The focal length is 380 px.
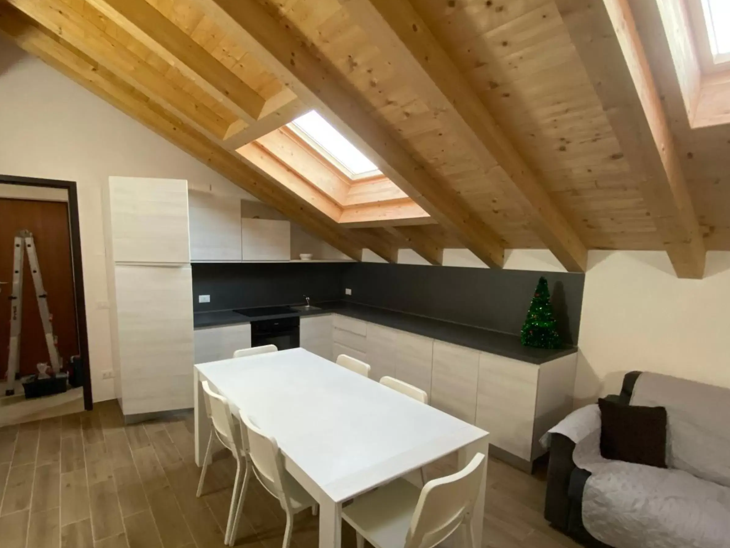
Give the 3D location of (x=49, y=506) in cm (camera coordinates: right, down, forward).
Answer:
(-197, 145, 208)

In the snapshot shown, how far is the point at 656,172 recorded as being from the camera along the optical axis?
1937 mm

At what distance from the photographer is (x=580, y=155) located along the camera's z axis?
7.07 feet

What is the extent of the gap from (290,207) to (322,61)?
7.32ft

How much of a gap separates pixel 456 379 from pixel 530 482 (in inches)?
34.4

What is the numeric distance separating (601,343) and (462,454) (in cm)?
193

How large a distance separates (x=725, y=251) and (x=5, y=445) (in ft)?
17.3

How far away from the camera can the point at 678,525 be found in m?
1.79

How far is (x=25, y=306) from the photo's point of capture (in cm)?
409

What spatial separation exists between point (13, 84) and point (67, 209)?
1.62 m

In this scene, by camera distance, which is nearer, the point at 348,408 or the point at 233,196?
the point at 348,408

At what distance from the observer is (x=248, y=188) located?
4.05 meters

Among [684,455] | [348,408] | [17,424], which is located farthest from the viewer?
[17,424]

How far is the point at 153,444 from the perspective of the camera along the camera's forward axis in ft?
9.35

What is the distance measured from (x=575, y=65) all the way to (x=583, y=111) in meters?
0.27

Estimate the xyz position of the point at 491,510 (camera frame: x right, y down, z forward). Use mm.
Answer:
(783, 1501, 2365)

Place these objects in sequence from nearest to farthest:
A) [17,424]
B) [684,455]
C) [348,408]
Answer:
[348,408] < [684,455] < [17,424]

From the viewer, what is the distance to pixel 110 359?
355cm

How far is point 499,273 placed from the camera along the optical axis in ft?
12.0

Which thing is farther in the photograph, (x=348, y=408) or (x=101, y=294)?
(x=101, y=294)

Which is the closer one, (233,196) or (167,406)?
(167,406)

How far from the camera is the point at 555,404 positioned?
2.96 m

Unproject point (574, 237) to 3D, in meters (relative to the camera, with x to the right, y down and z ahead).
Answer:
(1.50, -0.25, 2.94)
